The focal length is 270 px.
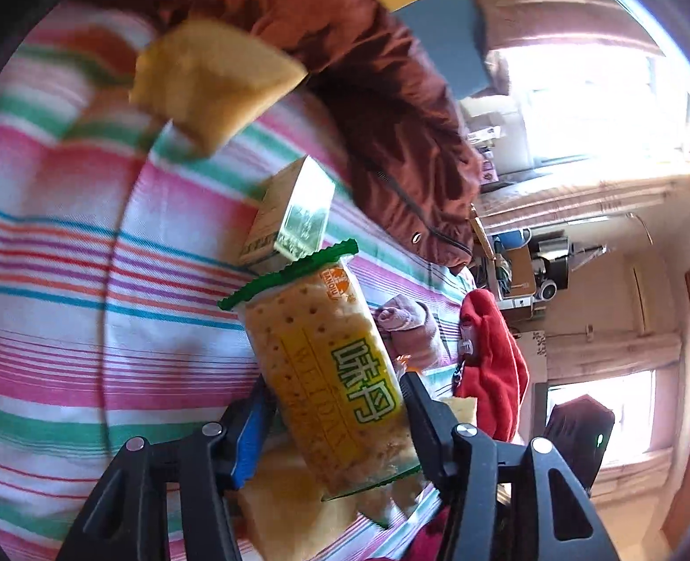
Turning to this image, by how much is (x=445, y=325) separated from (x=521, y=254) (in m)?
1.929

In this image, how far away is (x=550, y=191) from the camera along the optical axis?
1.070 m

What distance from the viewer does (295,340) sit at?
3.86 inches

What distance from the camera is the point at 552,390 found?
6.424 feet

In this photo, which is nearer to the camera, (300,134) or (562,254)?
(300,134)

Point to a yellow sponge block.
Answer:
(211, 78)

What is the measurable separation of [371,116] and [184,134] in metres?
0.183

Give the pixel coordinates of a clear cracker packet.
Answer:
(331, 348)

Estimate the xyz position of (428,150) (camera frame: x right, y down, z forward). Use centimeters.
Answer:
(8.7, -13.7, 25.4)

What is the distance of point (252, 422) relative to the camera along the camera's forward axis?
0.264 ft

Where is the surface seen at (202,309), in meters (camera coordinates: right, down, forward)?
(-0.066, 0.012, 0.114)

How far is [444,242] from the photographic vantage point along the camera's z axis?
0.357 m

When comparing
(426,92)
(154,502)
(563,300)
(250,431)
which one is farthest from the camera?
(563,300)

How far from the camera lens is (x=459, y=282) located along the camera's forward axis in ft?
1.687

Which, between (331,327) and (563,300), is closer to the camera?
(331,327)

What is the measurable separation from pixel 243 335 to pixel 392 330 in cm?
12.6

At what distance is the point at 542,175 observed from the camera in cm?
113.9

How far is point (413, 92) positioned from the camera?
0.214m

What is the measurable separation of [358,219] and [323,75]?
0.480 ft
